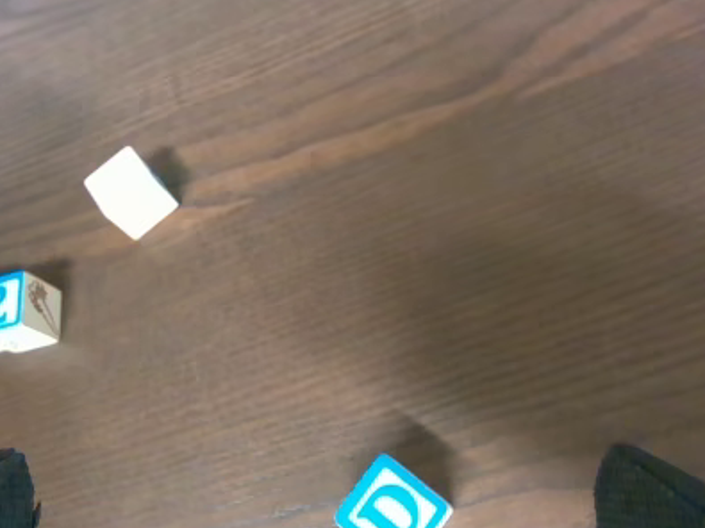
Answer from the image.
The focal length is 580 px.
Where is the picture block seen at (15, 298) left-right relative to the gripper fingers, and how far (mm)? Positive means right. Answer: -142
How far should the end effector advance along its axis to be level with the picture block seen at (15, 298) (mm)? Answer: 178
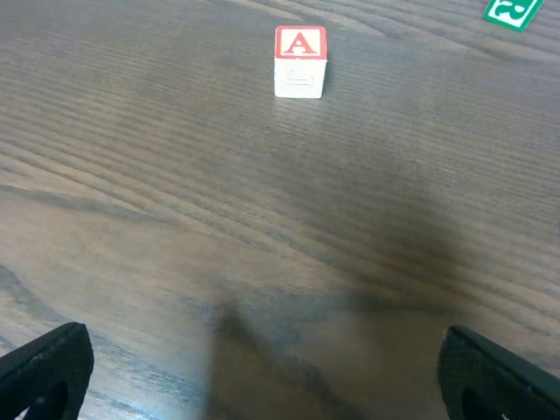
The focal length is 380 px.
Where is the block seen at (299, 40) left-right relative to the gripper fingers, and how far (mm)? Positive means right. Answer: 23
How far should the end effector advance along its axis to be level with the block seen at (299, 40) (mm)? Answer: 173
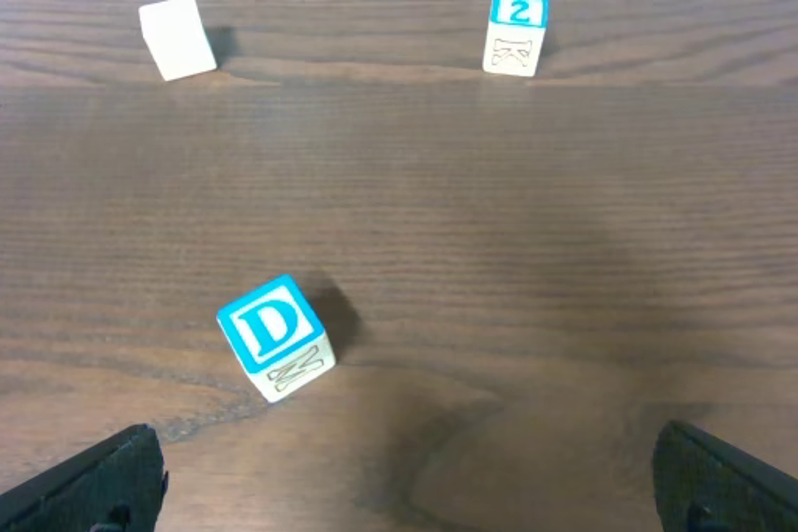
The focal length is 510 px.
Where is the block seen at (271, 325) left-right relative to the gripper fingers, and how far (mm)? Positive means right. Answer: -45
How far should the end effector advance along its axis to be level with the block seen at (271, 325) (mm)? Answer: 82
